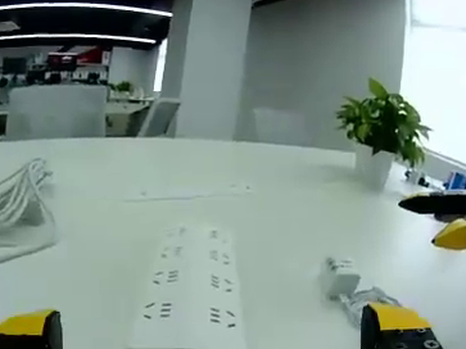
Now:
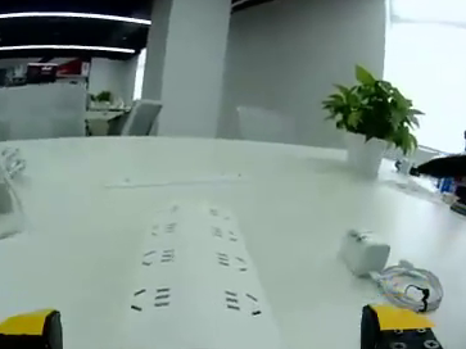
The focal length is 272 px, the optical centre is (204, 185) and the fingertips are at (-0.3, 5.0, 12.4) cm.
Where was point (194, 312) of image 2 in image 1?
[186, 322]
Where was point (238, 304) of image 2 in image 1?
[219, 318]
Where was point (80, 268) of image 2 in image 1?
[104, 280]
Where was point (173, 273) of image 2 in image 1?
[175, 292]
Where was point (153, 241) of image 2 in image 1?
[162, 262]
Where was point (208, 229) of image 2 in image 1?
[207, 252]
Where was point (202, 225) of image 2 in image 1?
[202, 248]
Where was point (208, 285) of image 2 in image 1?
[199, 302]
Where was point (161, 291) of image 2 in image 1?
[165, 306]
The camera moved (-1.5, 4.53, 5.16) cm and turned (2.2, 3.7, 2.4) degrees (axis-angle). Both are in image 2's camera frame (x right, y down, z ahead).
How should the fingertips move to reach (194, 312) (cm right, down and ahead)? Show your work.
In image 1: (186, 322)
Lens distortion: too large to triangulate
Estimated depth ~ 12.8 cm
Right of the camera ~ -0.5 cm
Down from the camera ~ 6.4 cm
From the fingertips = (right, down, depth) - fingertips = (-0.5, 6.4, 12.8) - (-0.3, 5.0, 12.4) = (-0.2, 1.4, 0.4) cm
If I closed now, would that point be between the fingertips? maybe
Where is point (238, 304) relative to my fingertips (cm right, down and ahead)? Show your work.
In image 1: (219, 318)
Lens distortion: large, but it has little effect on this depth
With the camera's turn undone = (219, 318) rotated by (-2.2, -3.7, -2.4) degrees = (207, 330)
Parallax in x = 207 - 238 = -31 px
Pixels from centre = 207 - 204 = 3 px
Depth = (focal length * move right - pixels from centre * move ahead) / parallax = (272 * (-1.5) - 3 * 5.16) / (-31) = (-408 - 15.48) / (-31) = -423.48 / (-31) = 13.7 cm
Right of the camera ~ 1.8 cm
Down from the camera ~ 6.5 cm
From the fingertips = (right, down, depth) - fingertips = (1.8, 6.5, 13.7) - (-0.3, 5.0, 12.4) = (2.1, 1.5, 1.3) cm
If I closed now, would that point be between the fingertips? maybe
